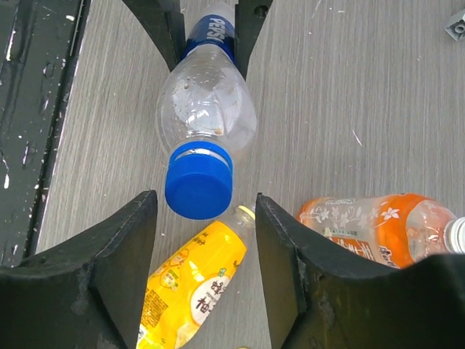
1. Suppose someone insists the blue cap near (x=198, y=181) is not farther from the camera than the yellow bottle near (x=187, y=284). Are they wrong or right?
Right.
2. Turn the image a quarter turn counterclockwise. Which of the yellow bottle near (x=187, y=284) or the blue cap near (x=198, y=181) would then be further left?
The blue cap.
